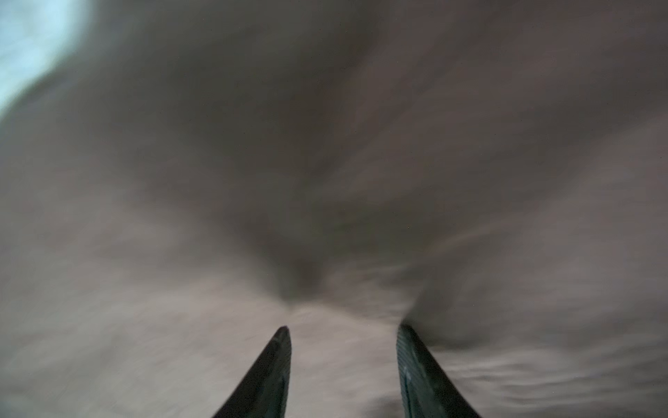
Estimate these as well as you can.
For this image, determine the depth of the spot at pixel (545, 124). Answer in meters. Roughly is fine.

0.07 m

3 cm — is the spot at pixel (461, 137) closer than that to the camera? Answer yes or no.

no

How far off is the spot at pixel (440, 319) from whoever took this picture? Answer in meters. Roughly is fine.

0.10 m

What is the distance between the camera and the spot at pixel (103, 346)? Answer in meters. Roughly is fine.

0.15 m

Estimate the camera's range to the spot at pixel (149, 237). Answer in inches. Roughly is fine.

4 in

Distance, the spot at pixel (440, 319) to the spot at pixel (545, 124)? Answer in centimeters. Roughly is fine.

8 cm

